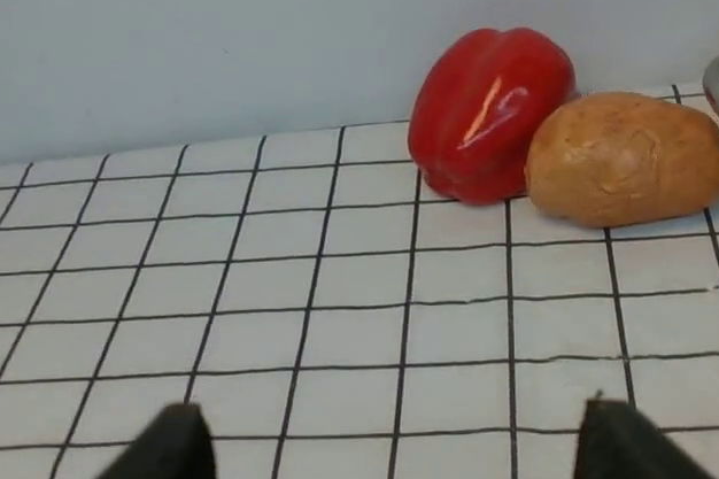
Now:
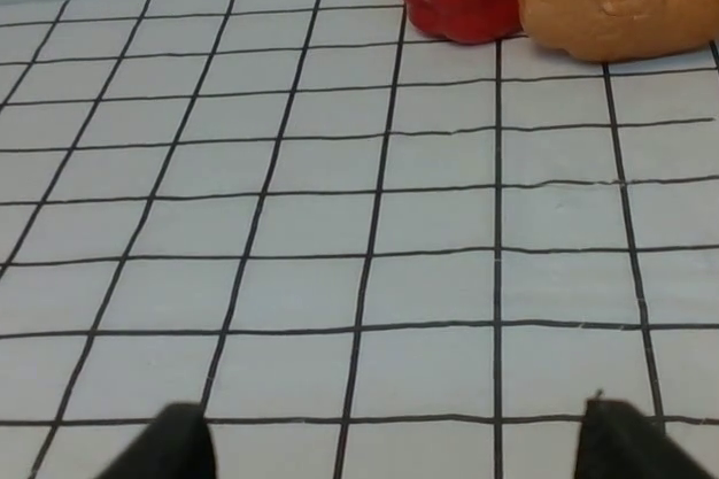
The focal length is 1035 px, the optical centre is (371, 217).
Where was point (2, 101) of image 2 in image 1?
[52, 268]
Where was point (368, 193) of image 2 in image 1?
[392, 368]
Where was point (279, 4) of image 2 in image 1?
[303, 158]
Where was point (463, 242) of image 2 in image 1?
[481, 422]
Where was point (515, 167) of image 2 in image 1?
[526, 339]
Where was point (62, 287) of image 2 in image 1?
hidden
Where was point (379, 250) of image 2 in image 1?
[405, 431]
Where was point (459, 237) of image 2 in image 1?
[478, 413]
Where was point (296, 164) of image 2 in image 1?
[325, 337]
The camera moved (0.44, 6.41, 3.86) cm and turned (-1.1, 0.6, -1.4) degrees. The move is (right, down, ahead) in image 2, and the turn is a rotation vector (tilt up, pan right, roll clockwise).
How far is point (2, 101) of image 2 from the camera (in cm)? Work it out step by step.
In image 1: (52, 268)
Lens distortion: small
Corrected for the turn = (52, 268) rotated by (1.1, -0.6, 1.4) degrees = (39, 240)
Disparity in y = 240 - 101 = 139 px
Pixels from centre = 240 - 217 = 23 px
Depth = (focal length * move down - pixels from centre * move ahead) / disparity = (1035 * 6.41 - 23 * 3.86) / 139 = (6634.35 - 88.78) / 139 = 6545.57 / 139 = 47.1 cm
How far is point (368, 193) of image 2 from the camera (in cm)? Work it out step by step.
In image 1: (392, 368)
Lens distortion: small
Corrected for the turn = (392, 368) rotated by (1.1, -0.6, 1.4) degrees = (378, 348)
Disparity in y = 348 - 193 = 155 px
Pixels from centre = 348 - 217 = 131 px
Depth = (focal length * move down - pixels from centre * move ahead) / disparity = (1035 * 6.41 - 131 * 3.86) / 155 = (6634.35 - 505.66) / 155 = 6128.69 / 155 = 39.5 cm
